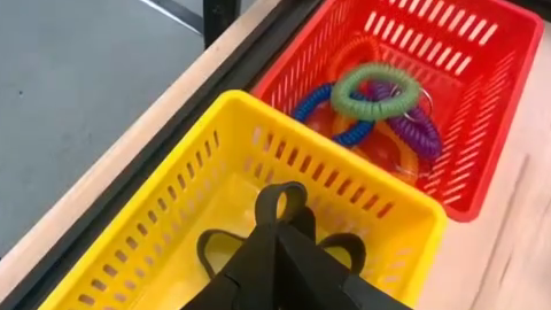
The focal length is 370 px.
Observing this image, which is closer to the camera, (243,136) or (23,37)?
(243,136)

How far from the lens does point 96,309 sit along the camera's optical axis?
0.150m

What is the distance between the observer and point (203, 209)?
20.1cm

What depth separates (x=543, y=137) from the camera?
0.885 ft

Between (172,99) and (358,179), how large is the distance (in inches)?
5.00

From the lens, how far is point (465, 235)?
0.226m

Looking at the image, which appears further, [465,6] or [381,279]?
[465,6]

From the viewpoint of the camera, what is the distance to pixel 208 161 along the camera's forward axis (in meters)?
0.185

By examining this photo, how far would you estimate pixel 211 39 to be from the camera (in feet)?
1.124

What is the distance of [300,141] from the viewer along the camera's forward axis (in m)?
0.176

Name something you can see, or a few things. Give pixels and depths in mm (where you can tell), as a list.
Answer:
- red slotted plastic basket (452, 87): 269 mm
- black metal binder clip (277, 210)

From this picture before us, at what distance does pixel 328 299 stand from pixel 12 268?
17.7 cm

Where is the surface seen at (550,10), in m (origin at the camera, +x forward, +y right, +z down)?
(0.329, 0.225, -0.118)

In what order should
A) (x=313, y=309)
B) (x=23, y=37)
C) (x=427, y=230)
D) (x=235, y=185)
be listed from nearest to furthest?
(x=313, y=309) → (x=427, y=230) → (x=235, y=185) → (x=23, y=37)

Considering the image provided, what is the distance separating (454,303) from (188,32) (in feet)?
4.089

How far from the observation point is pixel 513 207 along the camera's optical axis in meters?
0.240

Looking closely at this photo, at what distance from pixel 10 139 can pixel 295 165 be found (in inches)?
44.11

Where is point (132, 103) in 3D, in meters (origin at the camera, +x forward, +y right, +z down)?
(1.104, -0.435, -0.156)
